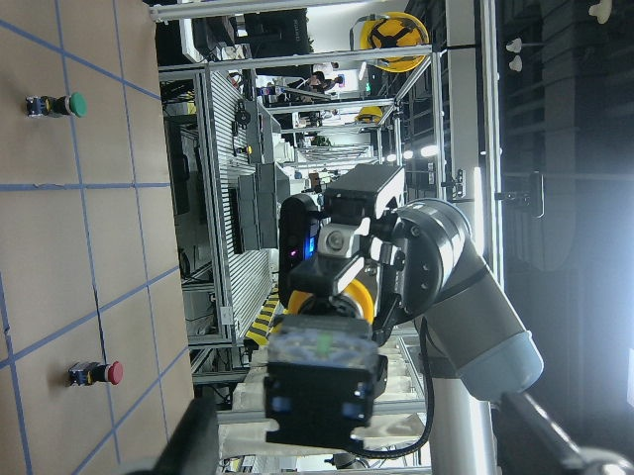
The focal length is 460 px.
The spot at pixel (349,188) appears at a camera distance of 0.25 m.
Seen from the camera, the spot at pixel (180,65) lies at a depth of 1.84 m.
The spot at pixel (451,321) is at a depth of 0.42 m.
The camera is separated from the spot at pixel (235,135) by 2.20 m.
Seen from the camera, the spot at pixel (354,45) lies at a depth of 2.07 m.
